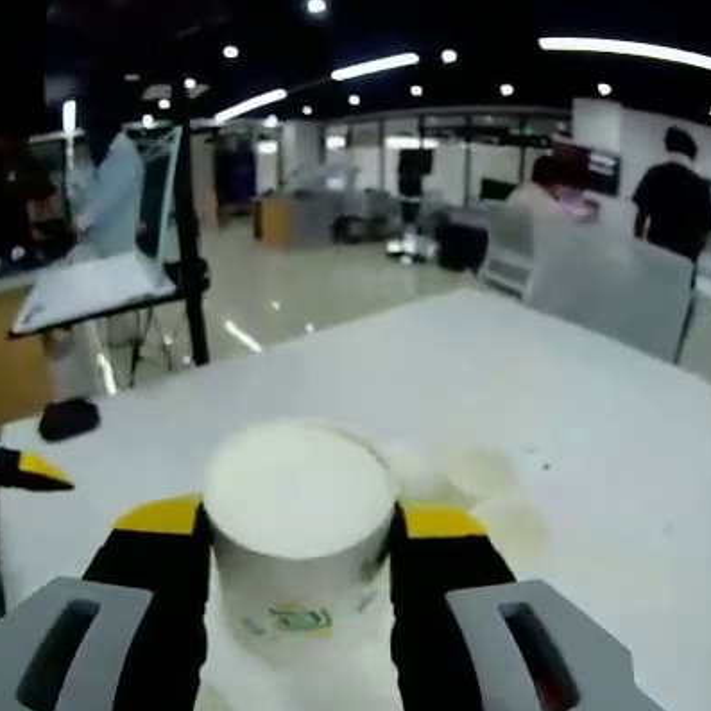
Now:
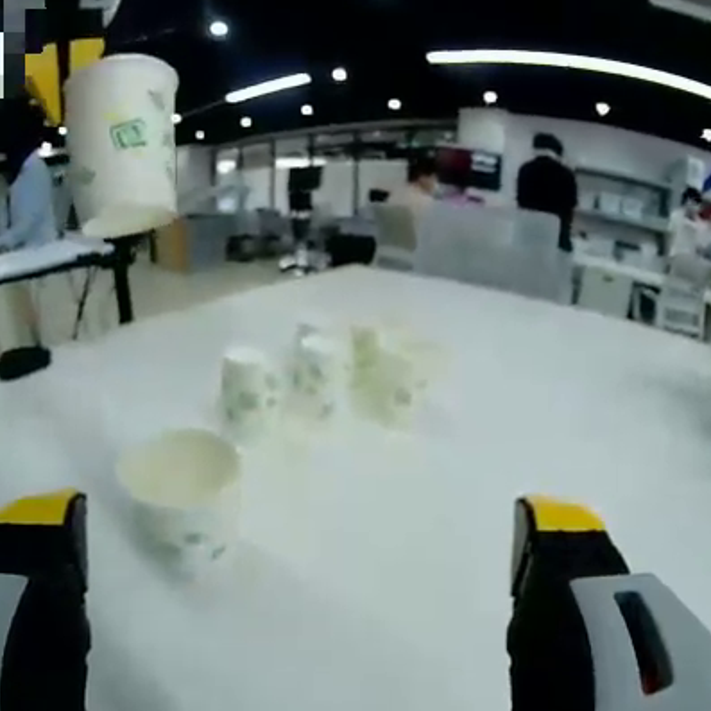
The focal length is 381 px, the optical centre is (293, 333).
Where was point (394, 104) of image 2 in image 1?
[506, 90]
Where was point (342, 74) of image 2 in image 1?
[452, 55]
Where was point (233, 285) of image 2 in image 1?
[335, 274]
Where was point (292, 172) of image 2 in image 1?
[403, 154]
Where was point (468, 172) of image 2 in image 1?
[585, 173]
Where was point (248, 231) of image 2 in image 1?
[356, 213]
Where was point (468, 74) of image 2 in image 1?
[582, 62]
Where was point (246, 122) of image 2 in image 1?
[354, 100]
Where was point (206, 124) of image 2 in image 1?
[313, 100]
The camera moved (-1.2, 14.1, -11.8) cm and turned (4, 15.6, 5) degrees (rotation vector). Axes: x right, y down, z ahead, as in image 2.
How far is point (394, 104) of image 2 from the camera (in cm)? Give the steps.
Same point in image 1: (506, 90)
Lens distortion: too large to triangulate
Estimated depth ≈ 445.4 cm
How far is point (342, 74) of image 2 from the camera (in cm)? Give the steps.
Same point in image 1: (452, 55)
Lens distortion: too large to triangulate
Estimated depth ≈ 342.5 cm
